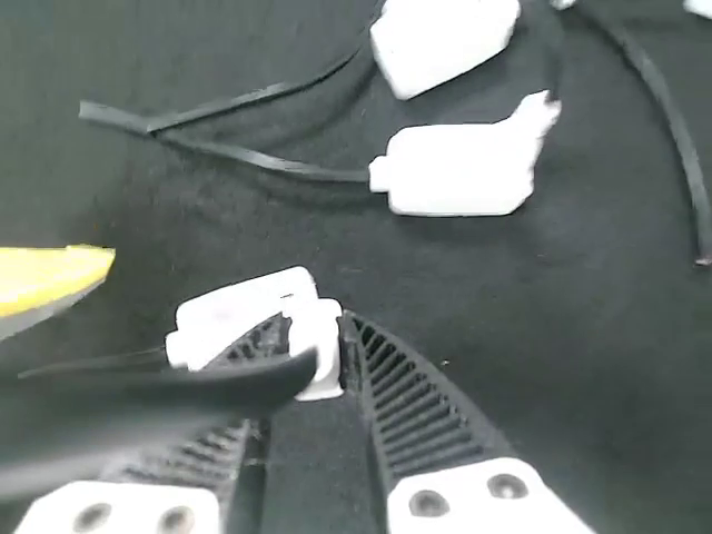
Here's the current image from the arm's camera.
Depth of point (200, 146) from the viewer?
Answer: 212 mm.
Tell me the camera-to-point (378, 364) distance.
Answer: 113 mm.
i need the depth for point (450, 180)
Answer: 183 mm.
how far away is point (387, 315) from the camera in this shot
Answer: 190 mm.
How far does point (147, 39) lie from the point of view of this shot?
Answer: 226 mm.
